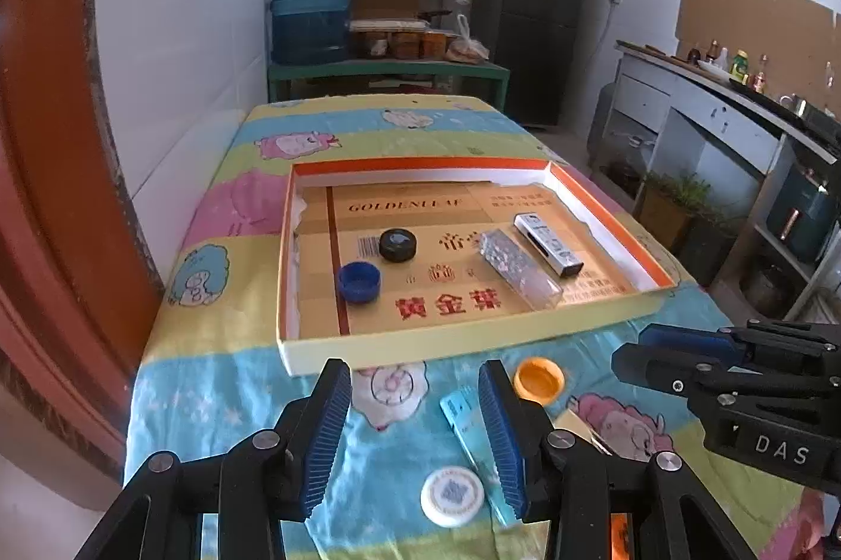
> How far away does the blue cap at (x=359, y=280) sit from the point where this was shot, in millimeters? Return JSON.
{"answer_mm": 258}
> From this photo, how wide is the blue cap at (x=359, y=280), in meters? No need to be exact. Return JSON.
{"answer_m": 0.03}
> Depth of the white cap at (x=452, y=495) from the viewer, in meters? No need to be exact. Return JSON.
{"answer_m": 0.15}
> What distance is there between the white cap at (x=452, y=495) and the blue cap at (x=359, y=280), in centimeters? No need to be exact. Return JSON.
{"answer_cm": 16}
